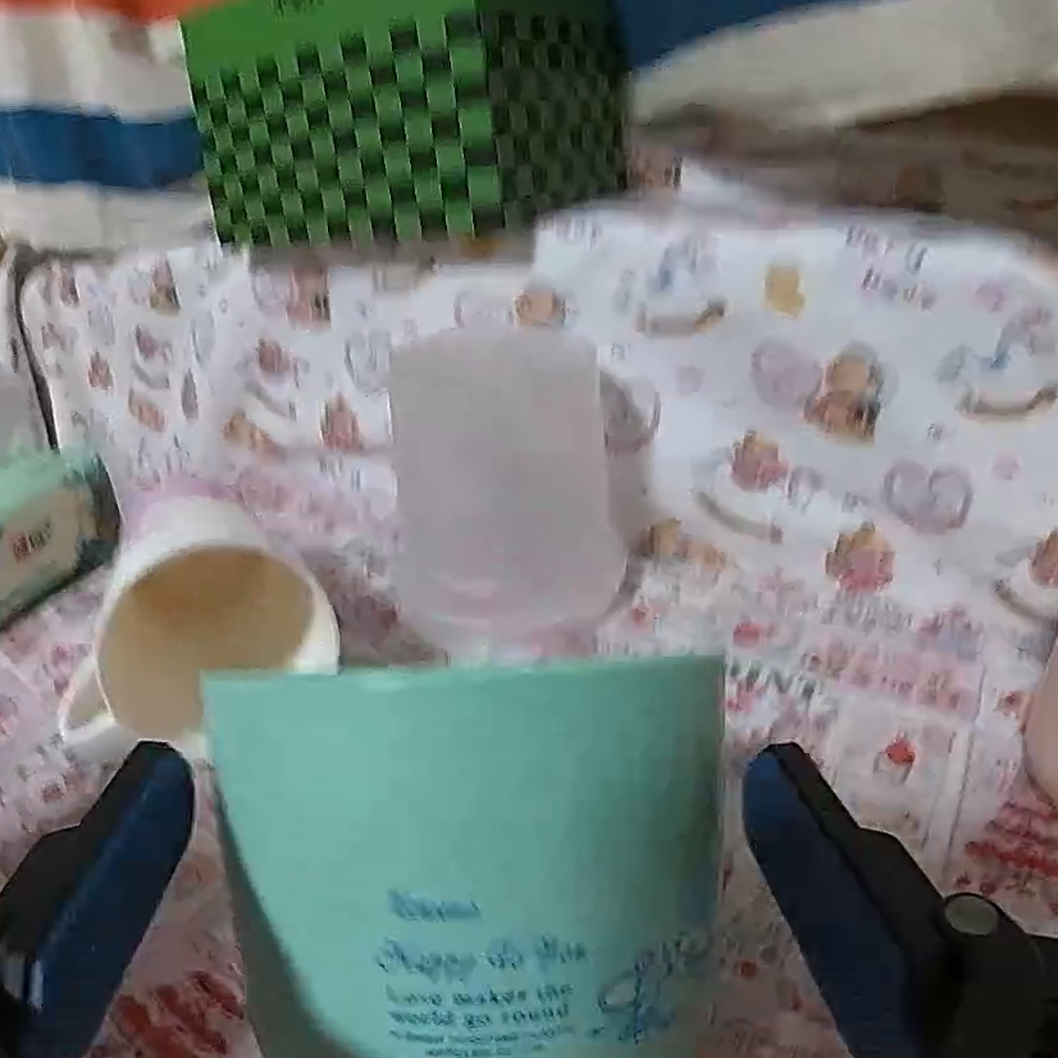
The physical width of the frosted plastic cup located at (509,542) comes out to 8.3 cm.
From the lens, the teal mug located at (473,866) is about 7.8 cm away.
Between the tissue box located at (24,524) and the frosted plastic cup located at (509,542), the nearer to the camera turns out to be the frosted plastic cup.
The estimated length of the frosted plastic cup located at (509,542) is 12.0 cm.
